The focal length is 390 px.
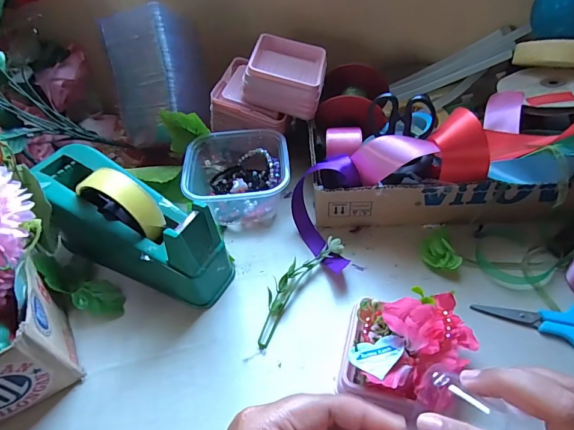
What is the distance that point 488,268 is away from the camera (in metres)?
0.396

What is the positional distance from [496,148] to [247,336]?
33.7 centimetres

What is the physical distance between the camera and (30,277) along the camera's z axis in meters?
0.322

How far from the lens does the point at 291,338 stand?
0.361 meters

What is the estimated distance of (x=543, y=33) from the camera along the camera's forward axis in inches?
19.33

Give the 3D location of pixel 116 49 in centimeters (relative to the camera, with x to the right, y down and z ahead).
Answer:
(-20.7, -20.2, 47.4)

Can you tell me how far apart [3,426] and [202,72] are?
44.2 cm

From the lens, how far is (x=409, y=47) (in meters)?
0.562

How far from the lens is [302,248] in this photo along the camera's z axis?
429 mm

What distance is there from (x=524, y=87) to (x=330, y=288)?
34.7 cm

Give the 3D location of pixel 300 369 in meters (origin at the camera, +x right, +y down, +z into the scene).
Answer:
(0.012, 0.136, 0.341)

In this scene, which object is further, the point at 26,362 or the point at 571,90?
the point at 571,90

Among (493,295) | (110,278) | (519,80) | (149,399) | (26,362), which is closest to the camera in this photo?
(26,362)

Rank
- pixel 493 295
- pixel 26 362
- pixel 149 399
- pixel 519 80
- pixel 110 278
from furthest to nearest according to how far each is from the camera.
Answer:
pixel 519 80
pixel 110 278
pixel 493 295
pixel 149 399
pixel 26 362

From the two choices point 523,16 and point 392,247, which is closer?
point 392,247

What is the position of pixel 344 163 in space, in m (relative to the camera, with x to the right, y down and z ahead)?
(0.062, -0.056, 0.418)

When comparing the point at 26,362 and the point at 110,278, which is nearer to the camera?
the point at 26,362

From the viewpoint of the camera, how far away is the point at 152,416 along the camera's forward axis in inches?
12.75

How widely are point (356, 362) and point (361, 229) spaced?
0.560 ft

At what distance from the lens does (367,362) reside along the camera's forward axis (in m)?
0.304

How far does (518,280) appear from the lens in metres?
0.387

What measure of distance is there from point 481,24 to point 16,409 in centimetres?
68.8

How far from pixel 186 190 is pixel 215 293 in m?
0.115
